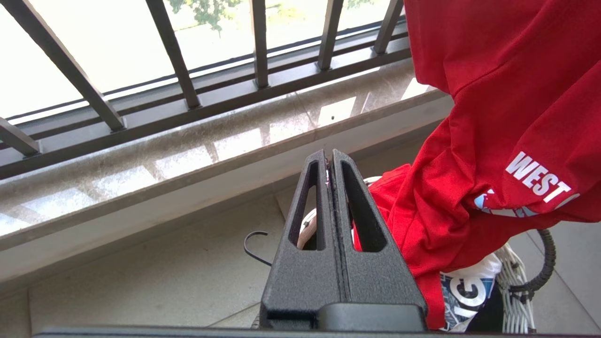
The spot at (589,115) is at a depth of 0.29 m.
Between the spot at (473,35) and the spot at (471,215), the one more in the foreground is the spot at (473,35).
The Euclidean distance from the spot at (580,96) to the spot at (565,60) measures 0.04 m.
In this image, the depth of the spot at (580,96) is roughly 0.29 m.
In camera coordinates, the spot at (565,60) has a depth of 0.29 m.
